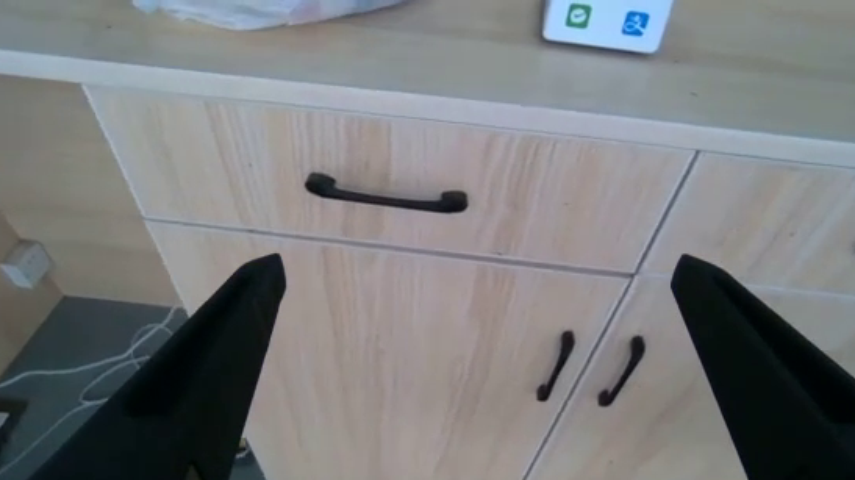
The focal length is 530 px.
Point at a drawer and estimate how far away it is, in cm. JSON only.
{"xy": [568, 196], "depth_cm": 40.9}
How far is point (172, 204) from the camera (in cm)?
45.3
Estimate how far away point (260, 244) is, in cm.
48.3
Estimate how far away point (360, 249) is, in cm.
47.4
